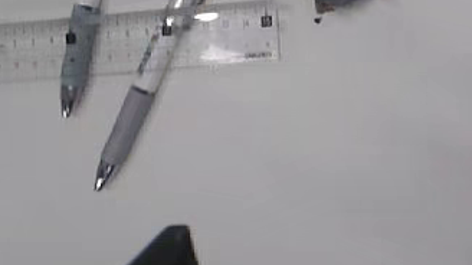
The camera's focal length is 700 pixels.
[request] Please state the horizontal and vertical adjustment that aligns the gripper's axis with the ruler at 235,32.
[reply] left: 4.1 centimeters and down: 3.7 centimeters
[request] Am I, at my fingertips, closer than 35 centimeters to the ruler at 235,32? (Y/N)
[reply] Y
